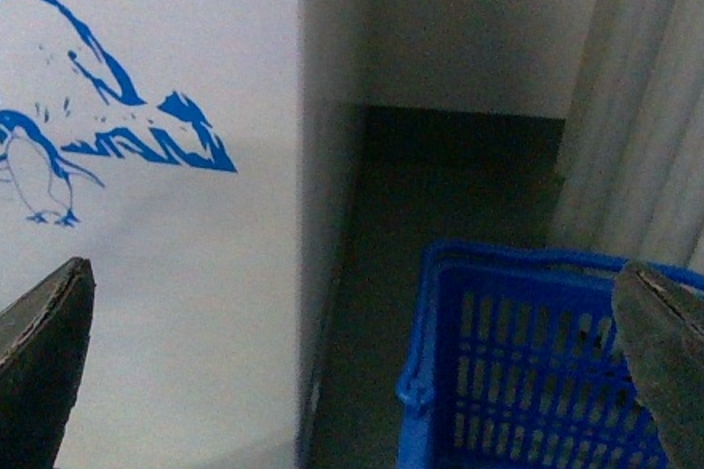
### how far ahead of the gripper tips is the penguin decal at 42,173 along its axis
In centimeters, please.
around 22.1 centimeters

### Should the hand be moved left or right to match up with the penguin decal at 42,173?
left

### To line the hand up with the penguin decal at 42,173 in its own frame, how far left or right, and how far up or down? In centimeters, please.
left 15.0 centimeters; down 12.4 centimeters

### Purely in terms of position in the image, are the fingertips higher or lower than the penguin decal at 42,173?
lower

